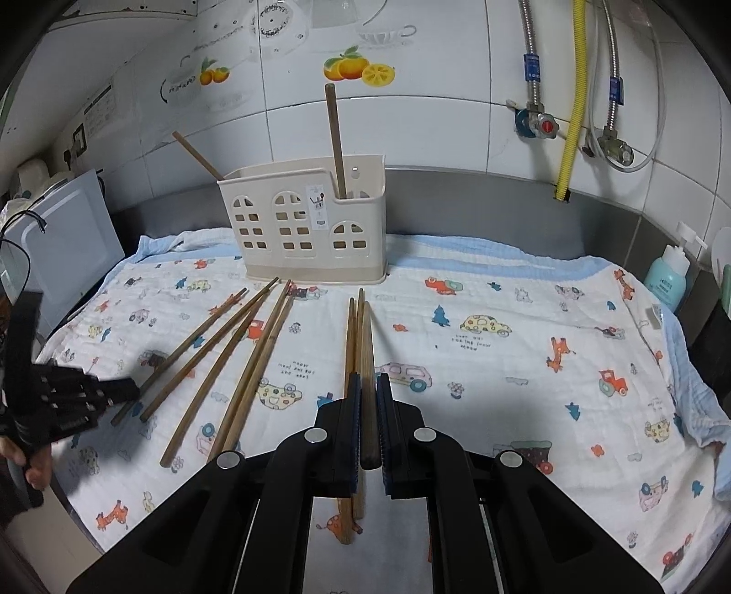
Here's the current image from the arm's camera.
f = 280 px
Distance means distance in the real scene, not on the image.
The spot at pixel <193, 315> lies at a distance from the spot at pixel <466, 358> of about 32.3 cm.
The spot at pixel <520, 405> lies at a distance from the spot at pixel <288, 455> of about 20.2 cm.
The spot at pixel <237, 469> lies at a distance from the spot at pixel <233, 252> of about 43.4 cm.
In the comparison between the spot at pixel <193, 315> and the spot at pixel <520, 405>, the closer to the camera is the spot at pixel <520, 405>.
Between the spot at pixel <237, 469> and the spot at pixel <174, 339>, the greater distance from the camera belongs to the spot at pixel <174, 339>.
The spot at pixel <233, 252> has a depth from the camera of 42.8 cm.
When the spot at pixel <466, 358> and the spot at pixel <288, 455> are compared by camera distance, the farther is the spot at pixel <466, 358>.
